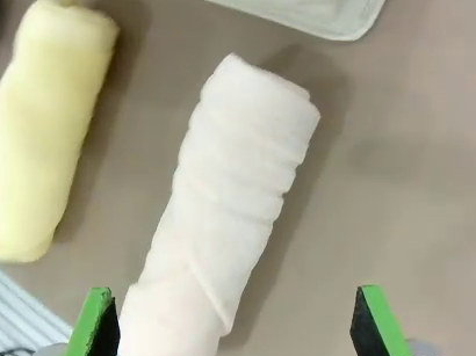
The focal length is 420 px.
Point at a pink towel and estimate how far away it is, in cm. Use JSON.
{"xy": [224, 213], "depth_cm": 24.5}
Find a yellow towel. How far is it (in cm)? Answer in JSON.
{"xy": [45, 129], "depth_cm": 29.4}
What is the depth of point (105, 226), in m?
0.350
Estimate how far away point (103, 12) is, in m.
0.336
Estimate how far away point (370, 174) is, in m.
0.278
